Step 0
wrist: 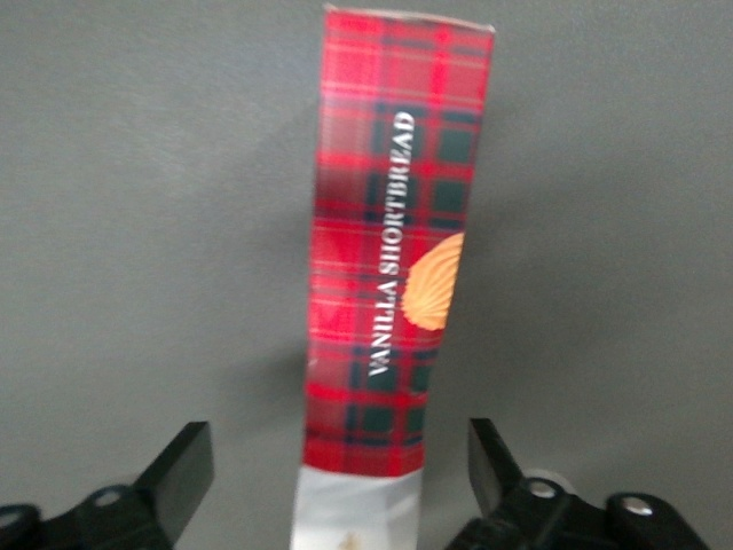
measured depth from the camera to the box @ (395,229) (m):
0.114
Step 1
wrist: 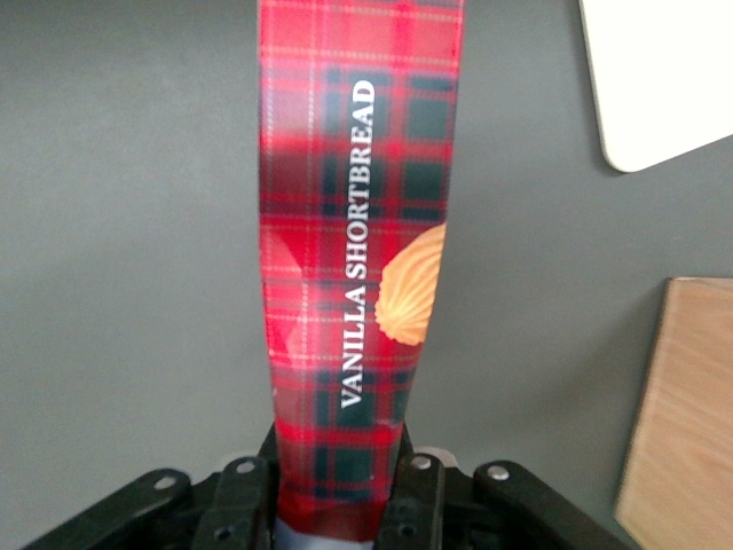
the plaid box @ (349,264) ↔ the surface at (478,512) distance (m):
0.066
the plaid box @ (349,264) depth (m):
0.095
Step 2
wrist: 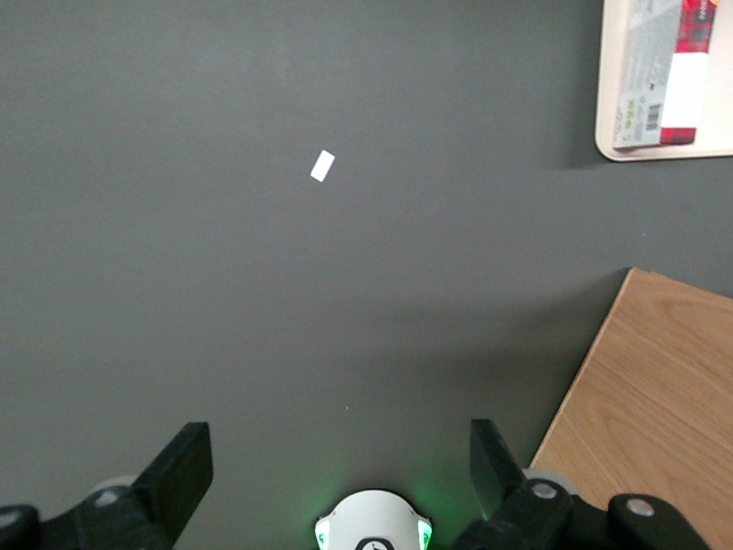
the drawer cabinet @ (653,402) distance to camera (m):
0.495
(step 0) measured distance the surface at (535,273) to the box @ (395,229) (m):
0.133
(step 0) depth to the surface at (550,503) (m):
0.098
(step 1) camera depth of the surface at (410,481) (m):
0.107
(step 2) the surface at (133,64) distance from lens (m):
0.554
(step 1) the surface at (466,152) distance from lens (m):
0.450
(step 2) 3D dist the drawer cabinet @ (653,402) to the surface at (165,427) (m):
0.666
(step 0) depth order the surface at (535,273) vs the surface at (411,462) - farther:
surface at (535,273)
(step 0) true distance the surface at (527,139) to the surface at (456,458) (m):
0.172
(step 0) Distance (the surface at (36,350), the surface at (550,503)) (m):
0.238
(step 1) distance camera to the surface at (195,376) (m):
0.461
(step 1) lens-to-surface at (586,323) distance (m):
0.534
